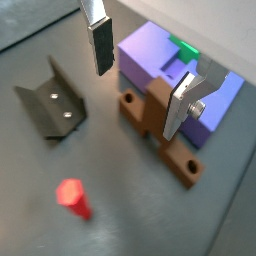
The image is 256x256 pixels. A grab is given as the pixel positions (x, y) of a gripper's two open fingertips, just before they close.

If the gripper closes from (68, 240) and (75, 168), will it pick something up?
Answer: Yes

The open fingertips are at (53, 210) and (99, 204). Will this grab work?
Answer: Yes

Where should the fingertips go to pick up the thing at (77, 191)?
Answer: [[62, 220], [90, 183]]

